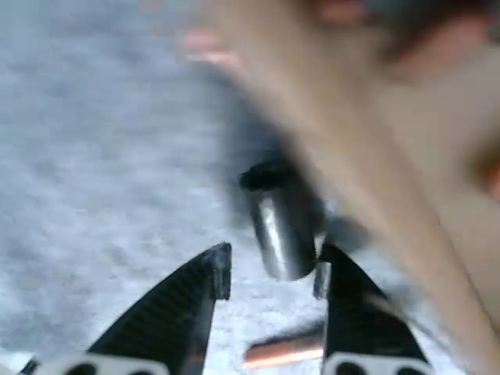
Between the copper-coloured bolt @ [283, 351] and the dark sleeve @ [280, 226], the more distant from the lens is the copper-coloured bolt.
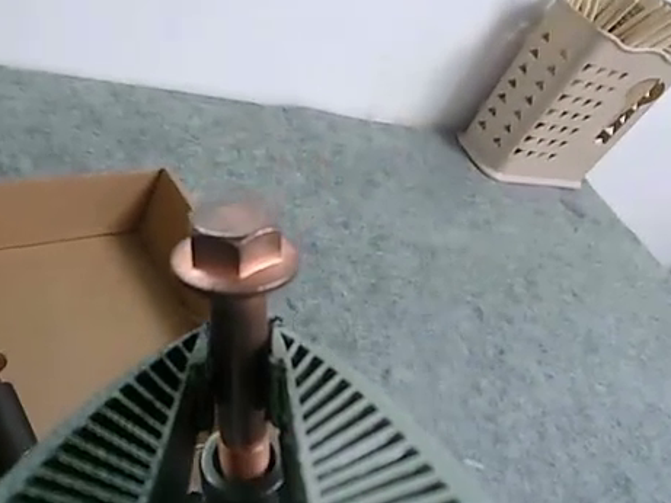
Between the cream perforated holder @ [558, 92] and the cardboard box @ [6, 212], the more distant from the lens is the cream perforated holder.
